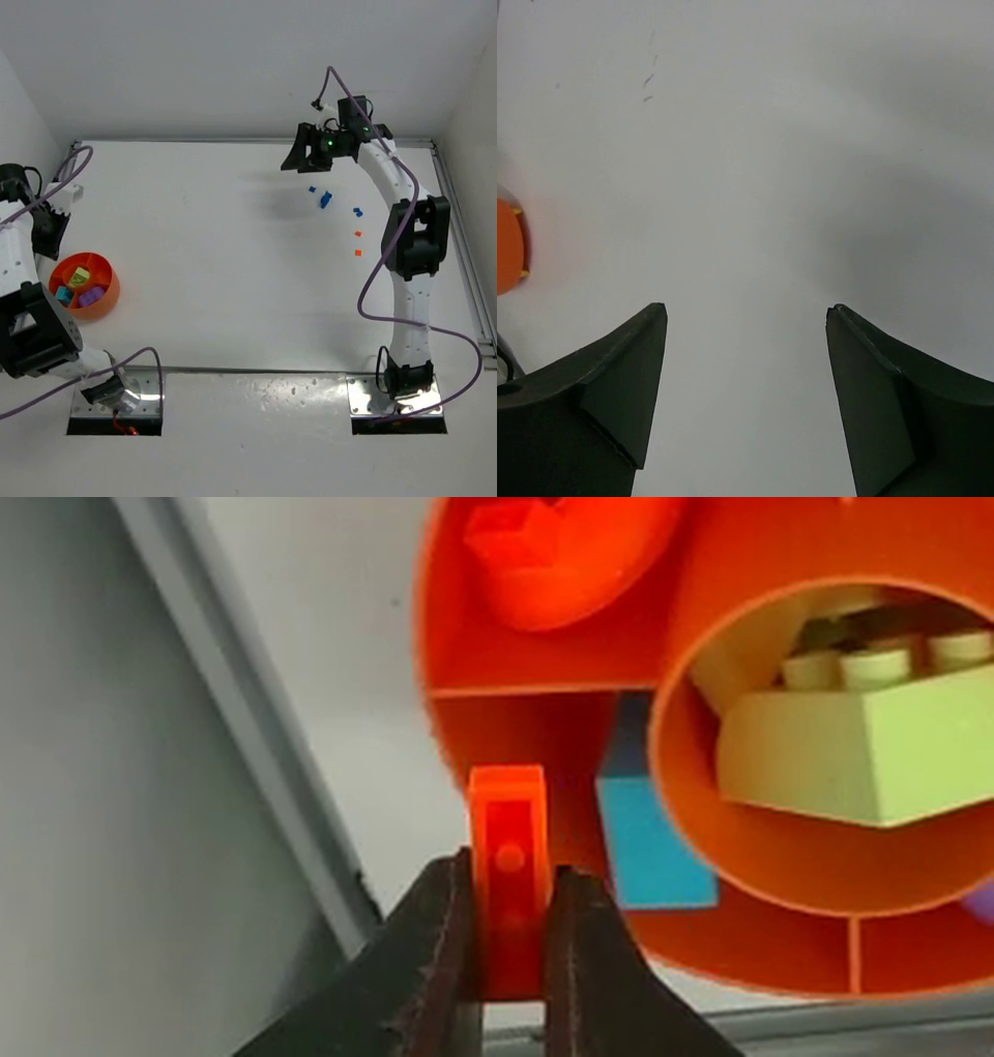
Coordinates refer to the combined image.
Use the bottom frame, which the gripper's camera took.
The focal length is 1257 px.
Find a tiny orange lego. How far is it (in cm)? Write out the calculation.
Location: (506, 844)
Endpoints: (505, 768), (520, 1001)
Size in pixels = √((520 − 505)² + (1001 − 768)²) = 233 px
Real size ≈ 2.5 cm
Depth = focal length × real size / size in pixels = 1257 × 2.5 / 233 = 13.5 cm
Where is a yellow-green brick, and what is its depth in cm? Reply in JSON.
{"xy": [886, 741], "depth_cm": 17.4}
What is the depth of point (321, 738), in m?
0.350
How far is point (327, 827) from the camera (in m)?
0.434
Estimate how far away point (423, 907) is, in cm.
12.6
